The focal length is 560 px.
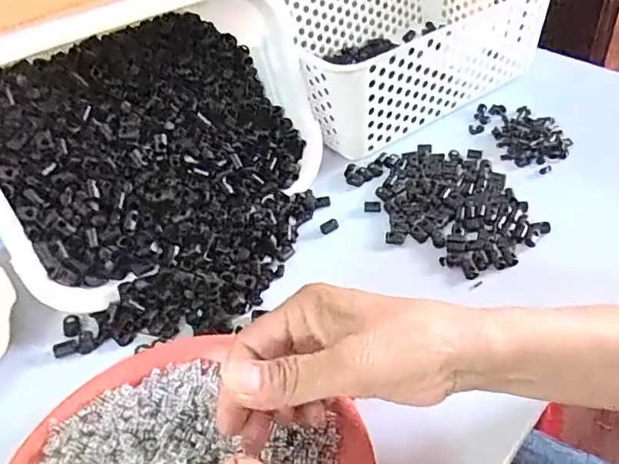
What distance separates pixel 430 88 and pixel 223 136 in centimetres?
20.6

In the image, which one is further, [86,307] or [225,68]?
[225,68]

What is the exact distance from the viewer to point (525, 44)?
0.642 metres

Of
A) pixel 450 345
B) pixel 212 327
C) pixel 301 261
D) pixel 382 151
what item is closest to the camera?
pixel 450 345

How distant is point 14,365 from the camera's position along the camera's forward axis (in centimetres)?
40.6

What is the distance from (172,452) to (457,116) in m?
0.416

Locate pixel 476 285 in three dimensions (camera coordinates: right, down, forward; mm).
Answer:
(128, 41, 425)

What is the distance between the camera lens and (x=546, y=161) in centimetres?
51.3

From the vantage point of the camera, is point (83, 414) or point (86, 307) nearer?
point (83, 414)

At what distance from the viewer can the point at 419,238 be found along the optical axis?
46.3 cm

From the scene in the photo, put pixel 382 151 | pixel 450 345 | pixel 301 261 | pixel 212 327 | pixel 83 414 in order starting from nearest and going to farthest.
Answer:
pixel 450 345
pixel 83 414
pixel 212 327
pixel 301 261
pixel 382 151

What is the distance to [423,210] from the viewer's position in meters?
0.482

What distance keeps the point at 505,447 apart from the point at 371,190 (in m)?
0.248

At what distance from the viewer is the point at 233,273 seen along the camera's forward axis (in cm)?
43.6

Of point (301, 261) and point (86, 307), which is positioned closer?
point (86, 307)

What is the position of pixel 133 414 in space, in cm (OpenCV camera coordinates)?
(-9.8, 10.2, 33.7)

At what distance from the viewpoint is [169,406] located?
340 millimetres

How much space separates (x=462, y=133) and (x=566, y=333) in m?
0.306

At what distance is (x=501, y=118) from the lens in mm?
559

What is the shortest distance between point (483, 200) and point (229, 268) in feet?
0.729

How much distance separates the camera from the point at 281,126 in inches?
19.58

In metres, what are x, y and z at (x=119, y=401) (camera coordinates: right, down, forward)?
(-0.109, 0.098, 0.346)
